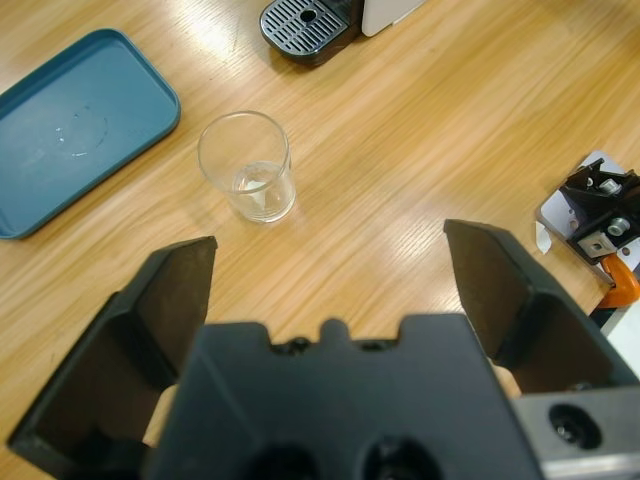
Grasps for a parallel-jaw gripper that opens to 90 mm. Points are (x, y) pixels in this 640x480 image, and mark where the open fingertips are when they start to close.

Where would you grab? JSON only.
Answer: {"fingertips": [[204, 186], [296, 146]]}

